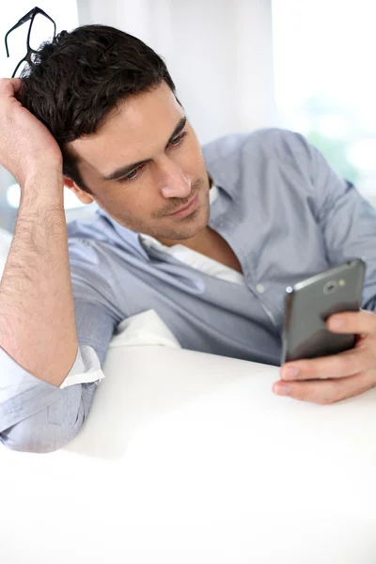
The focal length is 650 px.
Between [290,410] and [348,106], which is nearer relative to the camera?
[290,410]

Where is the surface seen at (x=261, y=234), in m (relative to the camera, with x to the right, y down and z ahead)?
(0.14, -0.09, 1.26)

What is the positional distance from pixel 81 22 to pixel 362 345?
3.41 ft

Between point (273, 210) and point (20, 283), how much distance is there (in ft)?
1.79

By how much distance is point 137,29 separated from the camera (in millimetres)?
1545

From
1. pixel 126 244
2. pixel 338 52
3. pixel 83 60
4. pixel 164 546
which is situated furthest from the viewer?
pixel 338 52

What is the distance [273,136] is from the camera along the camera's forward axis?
133 centimetres

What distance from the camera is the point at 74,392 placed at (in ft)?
3.01

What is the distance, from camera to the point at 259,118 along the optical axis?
5.63ft

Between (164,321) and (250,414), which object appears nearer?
(250,414)

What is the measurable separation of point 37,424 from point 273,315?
0.54m

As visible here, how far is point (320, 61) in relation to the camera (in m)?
1.59

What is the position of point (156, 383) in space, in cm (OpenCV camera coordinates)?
(-5, 15, 97)

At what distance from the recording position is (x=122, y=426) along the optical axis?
0.90 metres

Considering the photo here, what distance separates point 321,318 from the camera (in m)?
0.84

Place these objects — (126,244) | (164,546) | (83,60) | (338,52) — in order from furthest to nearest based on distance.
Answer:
1. (338,52)
2. (126,244)
3. (83,60)
4. (164,546)

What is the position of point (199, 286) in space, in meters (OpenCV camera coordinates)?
(0.02, 0.01, 1.22)

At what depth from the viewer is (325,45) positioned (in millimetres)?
1574

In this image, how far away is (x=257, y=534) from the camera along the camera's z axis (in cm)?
79

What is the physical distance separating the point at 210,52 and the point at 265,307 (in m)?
0.78

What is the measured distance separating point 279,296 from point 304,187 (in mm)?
222

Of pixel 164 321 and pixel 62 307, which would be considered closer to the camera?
pixel 62 307

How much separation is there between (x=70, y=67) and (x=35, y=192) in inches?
8.3
